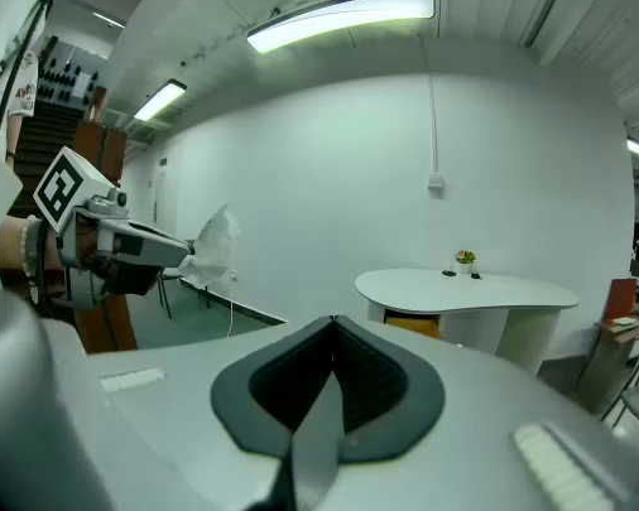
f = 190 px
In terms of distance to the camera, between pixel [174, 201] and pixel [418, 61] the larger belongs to pixel [174, 201].
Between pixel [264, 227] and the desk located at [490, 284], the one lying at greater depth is pixel [264, 227].
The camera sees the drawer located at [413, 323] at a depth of 0.80 m.
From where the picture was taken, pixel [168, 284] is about 2.48 m away.
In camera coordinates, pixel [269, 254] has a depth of 1.67 m.
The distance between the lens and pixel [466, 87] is 0.78 m.
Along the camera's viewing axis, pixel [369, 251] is 1.29 m out.
